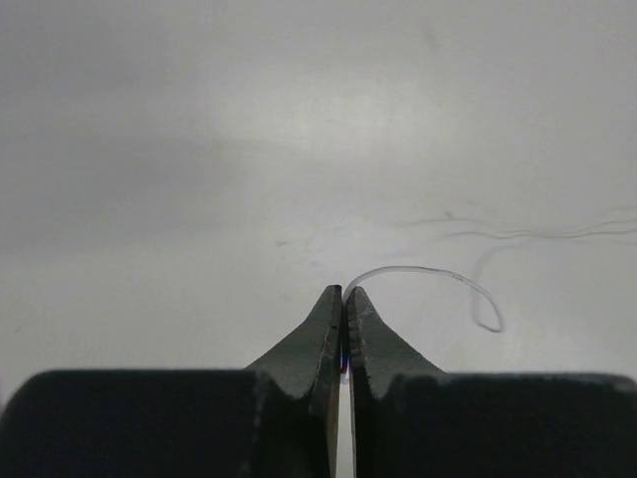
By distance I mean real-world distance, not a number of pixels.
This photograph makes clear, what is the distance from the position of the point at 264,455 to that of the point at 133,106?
238mm

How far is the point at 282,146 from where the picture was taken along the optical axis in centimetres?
26.1

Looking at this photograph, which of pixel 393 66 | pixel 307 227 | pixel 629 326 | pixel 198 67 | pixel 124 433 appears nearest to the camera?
pixel 124 433

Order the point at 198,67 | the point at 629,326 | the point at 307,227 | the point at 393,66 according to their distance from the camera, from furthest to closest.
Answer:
the point at 629,326 > the point at 307,227 > the point at 393,66 > the point at 198,67

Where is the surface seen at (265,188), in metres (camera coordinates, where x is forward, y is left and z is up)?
(0.268, 0.032, 0.031)

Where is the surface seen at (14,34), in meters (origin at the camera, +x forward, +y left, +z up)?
(0.214, 0.144, 0.097)

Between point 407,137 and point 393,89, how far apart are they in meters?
0.033

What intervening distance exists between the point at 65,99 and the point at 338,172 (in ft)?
0.502

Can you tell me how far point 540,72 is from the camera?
0.284 m

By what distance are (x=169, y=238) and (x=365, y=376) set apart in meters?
0.218

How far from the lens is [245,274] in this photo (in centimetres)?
28.7

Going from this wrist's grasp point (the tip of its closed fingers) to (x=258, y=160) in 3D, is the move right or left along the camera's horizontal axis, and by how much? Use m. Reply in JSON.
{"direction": "left", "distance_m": 0.046}

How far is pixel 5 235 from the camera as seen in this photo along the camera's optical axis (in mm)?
246

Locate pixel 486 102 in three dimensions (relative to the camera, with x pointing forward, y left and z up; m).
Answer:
(0.282, -0.114, 0.093)

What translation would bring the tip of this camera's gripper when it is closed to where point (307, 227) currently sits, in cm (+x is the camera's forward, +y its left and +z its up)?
(13.6, 1.8, 2.6)

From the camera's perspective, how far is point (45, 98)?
22.6cm

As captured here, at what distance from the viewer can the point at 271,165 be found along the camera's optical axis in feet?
0.865

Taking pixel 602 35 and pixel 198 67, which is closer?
pixel 198 67

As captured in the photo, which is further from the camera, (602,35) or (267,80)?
(602,35)

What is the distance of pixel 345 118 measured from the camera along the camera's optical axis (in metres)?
0.263

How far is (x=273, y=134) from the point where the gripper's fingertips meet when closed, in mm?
140

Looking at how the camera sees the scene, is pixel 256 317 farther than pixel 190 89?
Yes

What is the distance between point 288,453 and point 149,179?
0.758 feet

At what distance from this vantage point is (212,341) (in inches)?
11.86

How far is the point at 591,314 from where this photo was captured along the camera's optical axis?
0.396 meters

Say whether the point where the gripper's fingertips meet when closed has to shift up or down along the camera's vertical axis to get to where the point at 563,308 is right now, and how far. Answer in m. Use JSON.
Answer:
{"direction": "down", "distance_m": 0.046}

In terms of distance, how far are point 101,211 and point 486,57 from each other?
0.255m
